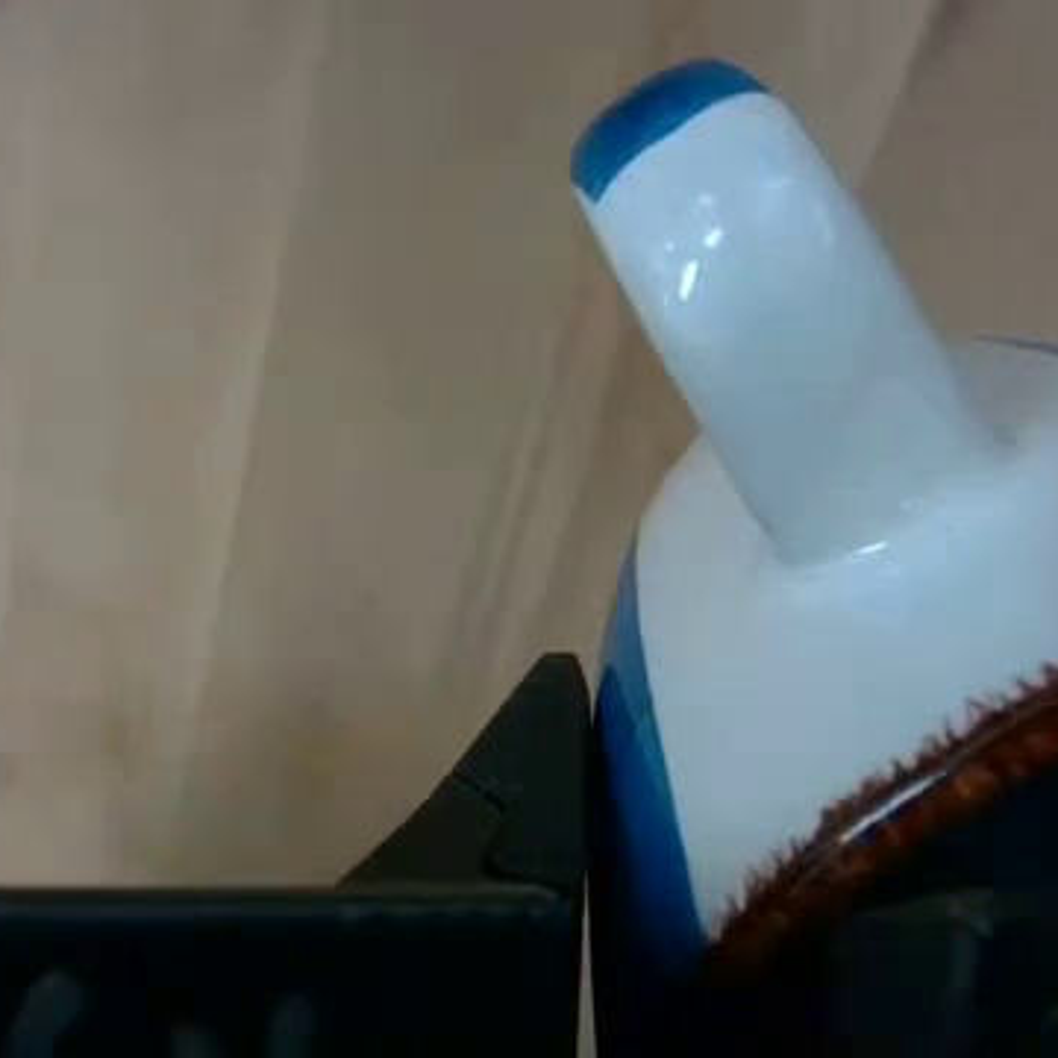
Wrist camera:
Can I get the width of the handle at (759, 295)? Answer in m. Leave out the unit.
0.016
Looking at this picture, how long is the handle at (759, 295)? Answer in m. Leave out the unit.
0.034
